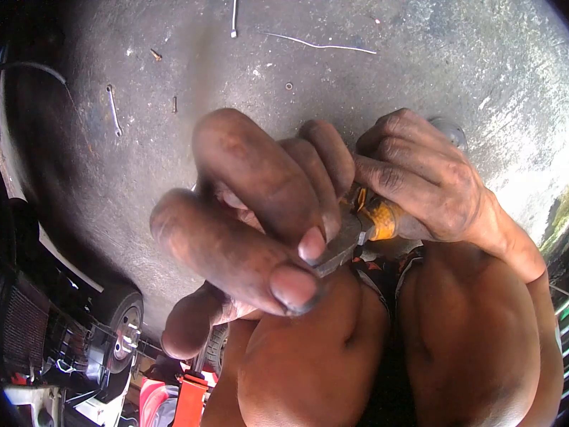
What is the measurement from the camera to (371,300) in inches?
11.47

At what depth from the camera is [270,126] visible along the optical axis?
391 millimetres

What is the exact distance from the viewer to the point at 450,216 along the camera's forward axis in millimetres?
97

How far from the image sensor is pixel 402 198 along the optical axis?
10.5 cm

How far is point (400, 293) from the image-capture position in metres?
0.298

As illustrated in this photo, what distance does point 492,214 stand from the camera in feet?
0.418

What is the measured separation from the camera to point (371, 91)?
0.314m

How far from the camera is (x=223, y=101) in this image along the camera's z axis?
0.365 meters
